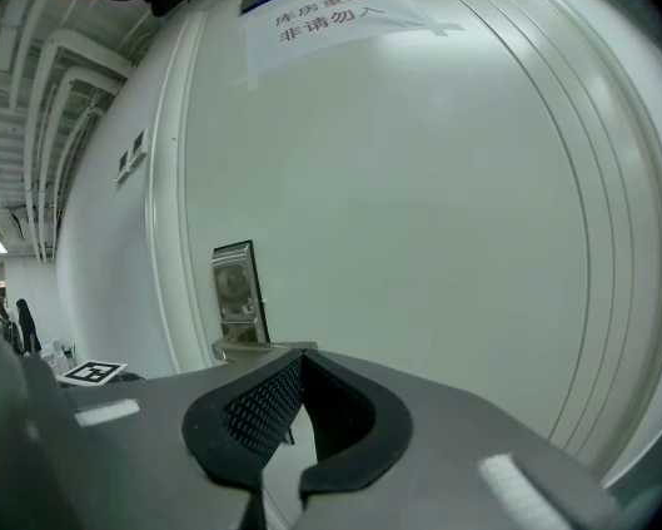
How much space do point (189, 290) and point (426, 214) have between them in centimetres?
34.9

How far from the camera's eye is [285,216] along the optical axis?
0.213 m

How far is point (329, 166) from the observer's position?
198 millimetres

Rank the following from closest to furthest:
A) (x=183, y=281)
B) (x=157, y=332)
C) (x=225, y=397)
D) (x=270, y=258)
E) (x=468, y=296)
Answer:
1. (x=225, y=397)
2. (x=468, y=296)
3. (x=270, y=258)
4. (x=183, y=281)
5. (x=157, y=332)

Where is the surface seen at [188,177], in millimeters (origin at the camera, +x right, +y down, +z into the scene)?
(-234, -149, 248)

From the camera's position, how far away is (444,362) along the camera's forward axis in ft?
0.603

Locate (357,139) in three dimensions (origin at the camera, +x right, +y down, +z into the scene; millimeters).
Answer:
(32, -138, 189)

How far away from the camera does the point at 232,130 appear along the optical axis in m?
0.223

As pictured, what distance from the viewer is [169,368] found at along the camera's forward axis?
0.990ft

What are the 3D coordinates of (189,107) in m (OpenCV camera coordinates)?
(-0.265, -0.312, 0.244)

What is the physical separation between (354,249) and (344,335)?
95mm

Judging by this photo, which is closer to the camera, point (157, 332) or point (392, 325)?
point (392, 325)

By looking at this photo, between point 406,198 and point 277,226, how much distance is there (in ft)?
0.477

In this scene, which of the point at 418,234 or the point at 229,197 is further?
the point at 229,197

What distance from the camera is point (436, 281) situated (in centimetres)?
18.2

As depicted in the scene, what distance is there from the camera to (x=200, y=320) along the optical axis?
0.853 feet

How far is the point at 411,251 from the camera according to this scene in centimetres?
18.6

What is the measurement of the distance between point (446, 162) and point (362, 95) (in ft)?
0.404

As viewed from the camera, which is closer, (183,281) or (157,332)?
(183,281)

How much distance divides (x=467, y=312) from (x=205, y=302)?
0.343 metres

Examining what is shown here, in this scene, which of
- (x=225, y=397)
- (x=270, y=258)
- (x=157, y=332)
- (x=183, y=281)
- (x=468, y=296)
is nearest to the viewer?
(x=225, y=397)

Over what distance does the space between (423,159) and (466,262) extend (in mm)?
113

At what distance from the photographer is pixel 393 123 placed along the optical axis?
0.178 metres
